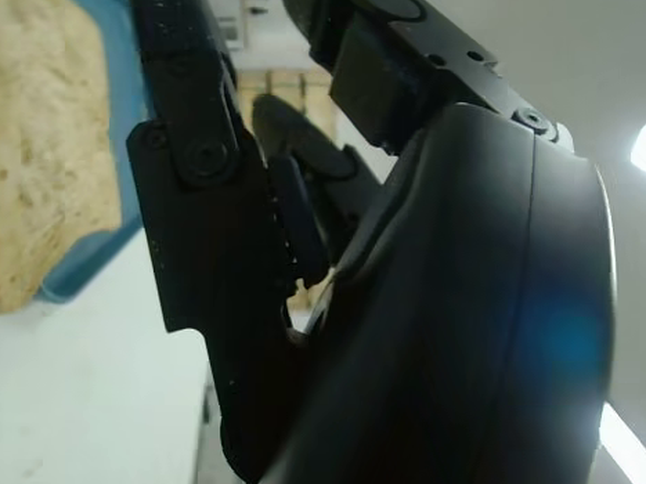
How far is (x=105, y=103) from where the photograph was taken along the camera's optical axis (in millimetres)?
222

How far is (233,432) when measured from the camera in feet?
0.234

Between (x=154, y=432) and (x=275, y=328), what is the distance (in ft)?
1.177

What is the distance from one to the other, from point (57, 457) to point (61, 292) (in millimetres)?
82

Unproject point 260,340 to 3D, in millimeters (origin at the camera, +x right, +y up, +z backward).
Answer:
(-11, -17, -73)

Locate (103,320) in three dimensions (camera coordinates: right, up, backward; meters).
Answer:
(-0.137, -0.048, -0.264)

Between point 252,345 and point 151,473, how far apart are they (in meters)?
0.362

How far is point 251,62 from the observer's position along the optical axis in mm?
3458

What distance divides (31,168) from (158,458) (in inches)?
12.57

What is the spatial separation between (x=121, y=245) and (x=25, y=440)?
0.118 meters

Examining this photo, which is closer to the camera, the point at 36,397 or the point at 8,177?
the point at 8,177

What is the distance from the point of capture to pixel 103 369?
0.863 ft

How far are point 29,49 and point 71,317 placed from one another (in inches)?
5.41

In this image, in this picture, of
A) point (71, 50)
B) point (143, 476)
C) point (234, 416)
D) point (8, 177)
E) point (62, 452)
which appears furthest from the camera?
point (143, 476)

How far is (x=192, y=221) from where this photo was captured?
7.4 cm

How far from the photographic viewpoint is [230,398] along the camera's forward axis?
2.82 inches

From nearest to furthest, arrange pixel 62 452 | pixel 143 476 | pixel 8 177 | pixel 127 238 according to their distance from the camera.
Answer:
pixel 8 177
pixel 62 452
pixel 127 238
pixel 143 476

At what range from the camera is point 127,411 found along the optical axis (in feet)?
1.008

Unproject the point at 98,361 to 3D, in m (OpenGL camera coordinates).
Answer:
(-0.135, -0.072, -0.258)

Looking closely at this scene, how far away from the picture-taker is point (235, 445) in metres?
0.071

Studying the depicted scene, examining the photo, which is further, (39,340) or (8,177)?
(39,340)

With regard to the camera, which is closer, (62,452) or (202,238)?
(202,238)

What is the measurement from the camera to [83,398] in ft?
0.787
